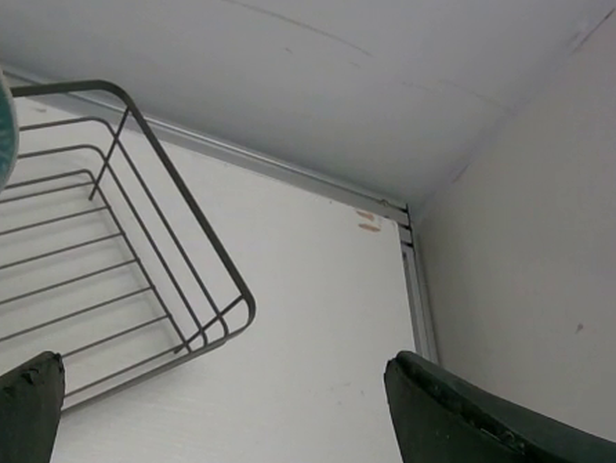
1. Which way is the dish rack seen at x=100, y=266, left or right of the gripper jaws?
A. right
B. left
B
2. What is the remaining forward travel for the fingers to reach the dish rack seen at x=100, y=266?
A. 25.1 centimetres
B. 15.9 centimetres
A
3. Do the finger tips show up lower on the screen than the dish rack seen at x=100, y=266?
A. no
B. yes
B
